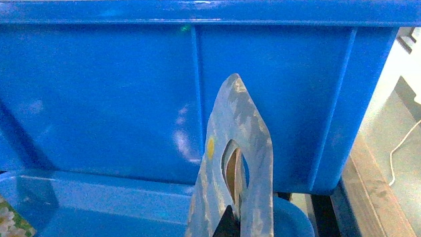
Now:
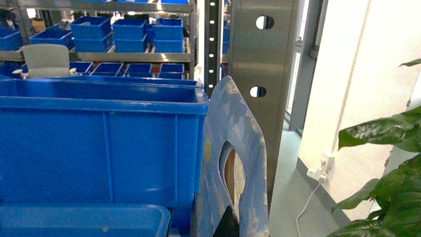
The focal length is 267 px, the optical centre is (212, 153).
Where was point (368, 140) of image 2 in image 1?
out of view
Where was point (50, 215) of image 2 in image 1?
[116, 195]
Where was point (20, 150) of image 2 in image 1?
[57, 97]
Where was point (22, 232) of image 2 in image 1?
[82, 218]
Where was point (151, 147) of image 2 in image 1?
[284, 96]
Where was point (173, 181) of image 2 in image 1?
[312, 157]
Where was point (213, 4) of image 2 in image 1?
out of view
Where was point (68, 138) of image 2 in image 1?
[129, 78]
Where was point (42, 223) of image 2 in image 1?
[106, 205]
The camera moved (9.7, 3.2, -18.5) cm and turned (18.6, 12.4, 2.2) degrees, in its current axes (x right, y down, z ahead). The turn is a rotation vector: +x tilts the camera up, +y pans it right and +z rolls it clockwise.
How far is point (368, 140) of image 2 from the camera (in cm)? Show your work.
In image 1: out of view, so can't triangulate
Depth by eye ≈ 82.9 cm
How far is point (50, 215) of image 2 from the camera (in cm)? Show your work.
In image 1: (116, 195)
Lens distortion: small
Without the rotation = (116, 195) rotated by (-18.6, -12.4, -2.2) degrees = (30, 310)
Disparity in y = 310 − 215 = 95 px
Pixels from centre = 310 − 153 = 157 px
Depth = (focal length × move down − pixels from centre × move ahead) ÷ disparity = (267 × 3.2 − 157 × (-18.5)) ÷ 95 = (854.4 − (-2904.5)) ÷ 95 = 3758.9 ÷ 95 = 39.6 cm
